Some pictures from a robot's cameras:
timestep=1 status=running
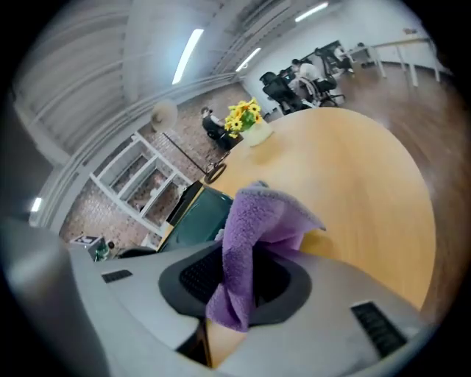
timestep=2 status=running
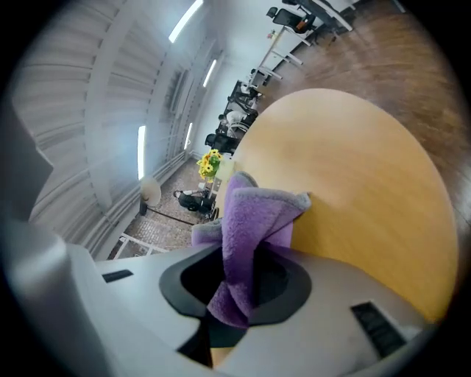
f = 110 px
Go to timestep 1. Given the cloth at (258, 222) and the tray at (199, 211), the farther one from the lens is the tray.
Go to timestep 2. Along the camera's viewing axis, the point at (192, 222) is 2.81 meters out.
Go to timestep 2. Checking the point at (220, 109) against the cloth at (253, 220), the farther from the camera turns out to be the point at (220, 109).
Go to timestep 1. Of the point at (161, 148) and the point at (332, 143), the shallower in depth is the point at (332, 143).
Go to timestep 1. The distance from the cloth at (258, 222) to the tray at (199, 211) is 0.15 meters.
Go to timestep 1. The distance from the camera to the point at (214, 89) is 3.41 meters.
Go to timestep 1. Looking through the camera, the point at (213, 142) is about 3.05 meters away.
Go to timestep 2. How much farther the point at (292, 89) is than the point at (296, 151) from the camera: 1.59 meters.
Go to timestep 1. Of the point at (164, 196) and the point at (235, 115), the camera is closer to the point at (235, 115).
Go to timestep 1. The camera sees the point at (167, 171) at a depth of 2.21 meters.
